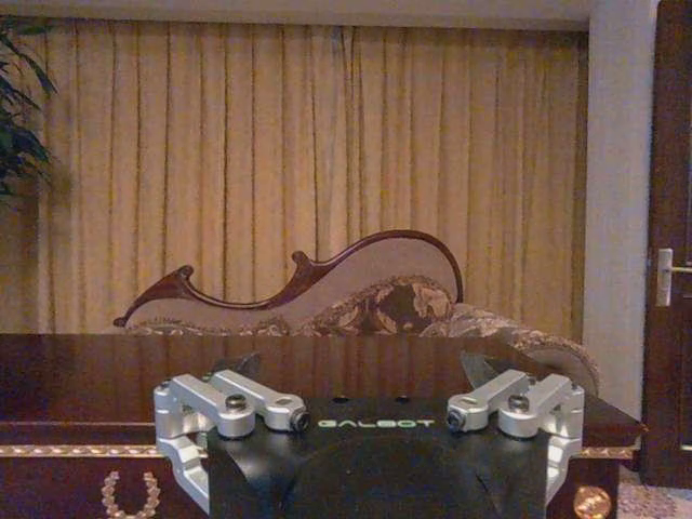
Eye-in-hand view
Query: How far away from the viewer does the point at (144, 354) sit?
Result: 75.9 cm
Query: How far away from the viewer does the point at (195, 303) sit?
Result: 206.4 cm
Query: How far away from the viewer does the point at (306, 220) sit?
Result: 257.3 cm
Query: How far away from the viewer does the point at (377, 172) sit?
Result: 260.4 cm
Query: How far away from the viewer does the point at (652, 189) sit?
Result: 176.1 cm
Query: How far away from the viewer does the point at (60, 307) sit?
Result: 256.5 cm
